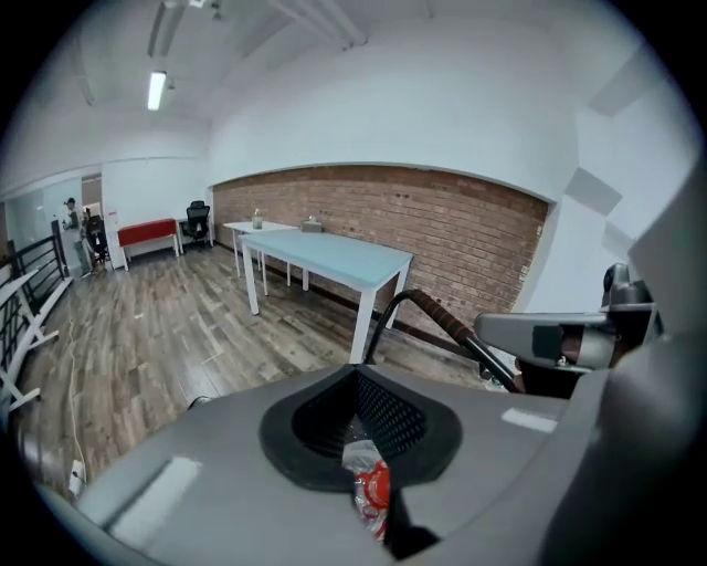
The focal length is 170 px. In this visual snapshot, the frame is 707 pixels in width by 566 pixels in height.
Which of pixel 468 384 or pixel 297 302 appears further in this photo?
pixel 297 302

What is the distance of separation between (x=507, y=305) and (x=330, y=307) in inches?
62.95

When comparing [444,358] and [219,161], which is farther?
[219,161]

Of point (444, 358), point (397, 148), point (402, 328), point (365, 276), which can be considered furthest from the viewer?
point (402, 328)

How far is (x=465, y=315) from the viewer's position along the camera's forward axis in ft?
3.910

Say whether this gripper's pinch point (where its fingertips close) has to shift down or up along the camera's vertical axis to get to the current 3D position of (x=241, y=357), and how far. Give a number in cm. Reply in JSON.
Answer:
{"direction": "down", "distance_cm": 47.3}

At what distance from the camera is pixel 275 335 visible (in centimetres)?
124.7

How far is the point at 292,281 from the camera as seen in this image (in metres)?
2.116

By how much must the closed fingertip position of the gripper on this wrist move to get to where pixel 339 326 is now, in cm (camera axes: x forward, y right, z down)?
(137.3, -13.2, 34.4)

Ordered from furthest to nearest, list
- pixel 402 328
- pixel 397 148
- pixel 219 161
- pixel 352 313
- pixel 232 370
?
pixel 219 161 → pixel 352 313 → pixel 402 328 → pixel 397 148 → pixel 232 370

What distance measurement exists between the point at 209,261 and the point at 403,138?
3.289 metres

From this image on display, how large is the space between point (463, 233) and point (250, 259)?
1656 mm

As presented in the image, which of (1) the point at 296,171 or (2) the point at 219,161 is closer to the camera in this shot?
(1) the point at 296,171

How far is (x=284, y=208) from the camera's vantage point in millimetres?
1857

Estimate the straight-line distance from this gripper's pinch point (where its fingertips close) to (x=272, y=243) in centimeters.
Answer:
111.1

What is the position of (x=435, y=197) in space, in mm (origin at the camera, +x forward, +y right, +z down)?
(1067, 607, -634)

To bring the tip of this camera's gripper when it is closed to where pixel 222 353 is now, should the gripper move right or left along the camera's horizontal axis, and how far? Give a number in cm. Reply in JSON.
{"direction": "left", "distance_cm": 95.6}

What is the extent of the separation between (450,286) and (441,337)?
482mm

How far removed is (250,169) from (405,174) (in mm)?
2107

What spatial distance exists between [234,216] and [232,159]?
1001mm

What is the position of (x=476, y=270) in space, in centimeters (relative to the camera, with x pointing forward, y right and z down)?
(106.4, 91.5, -9.7)

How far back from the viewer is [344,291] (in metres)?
1.751

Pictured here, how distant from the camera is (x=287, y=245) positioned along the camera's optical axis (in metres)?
1.008

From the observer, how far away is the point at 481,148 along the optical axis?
28.12 inches

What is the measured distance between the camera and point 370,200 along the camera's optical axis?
4.337ft

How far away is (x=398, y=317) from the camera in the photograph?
59.64 inches

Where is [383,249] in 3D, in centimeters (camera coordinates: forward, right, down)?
(128.5, 24.2, -27.0)
